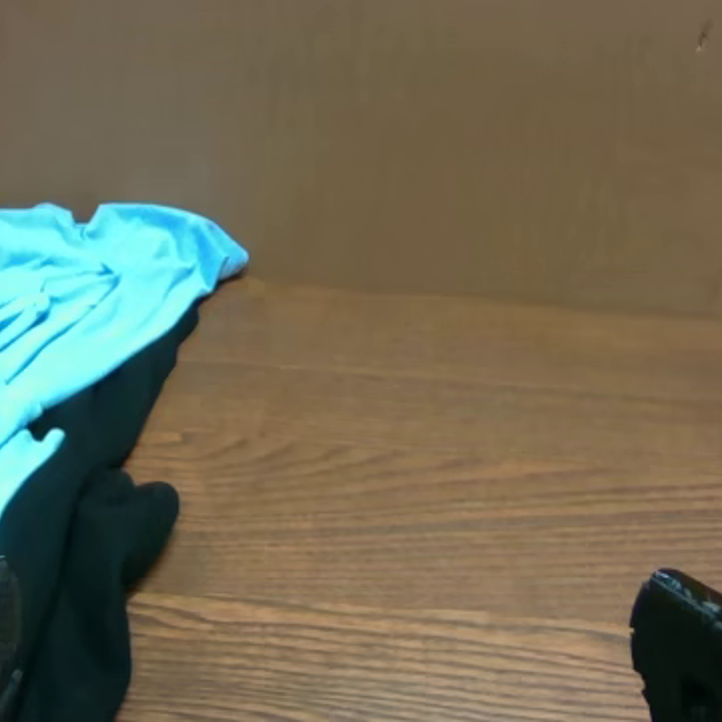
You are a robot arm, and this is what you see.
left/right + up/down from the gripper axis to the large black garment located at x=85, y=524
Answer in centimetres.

10.6 cm to the left, then 11.4 cm down

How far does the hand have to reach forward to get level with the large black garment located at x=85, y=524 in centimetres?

approximately 15.0 cm

